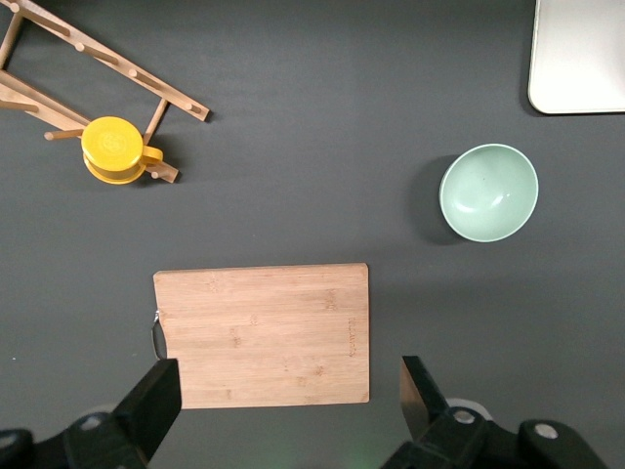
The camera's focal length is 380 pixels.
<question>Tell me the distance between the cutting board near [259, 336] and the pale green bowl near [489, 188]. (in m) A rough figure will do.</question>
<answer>Just about 0.42 m.</answer>
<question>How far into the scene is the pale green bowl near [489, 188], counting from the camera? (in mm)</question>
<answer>Approximately 553 mm.</answer>
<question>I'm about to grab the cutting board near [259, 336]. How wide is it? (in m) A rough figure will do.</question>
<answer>Maybe 0.32 m.</answer>
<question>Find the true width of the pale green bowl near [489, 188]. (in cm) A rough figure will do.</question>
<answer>Roughly 13 cm.</answer>
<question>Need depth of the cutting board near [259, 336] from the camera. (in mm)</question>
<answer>The cutting board near [259, 336] sits about 601 mm away.</answer>
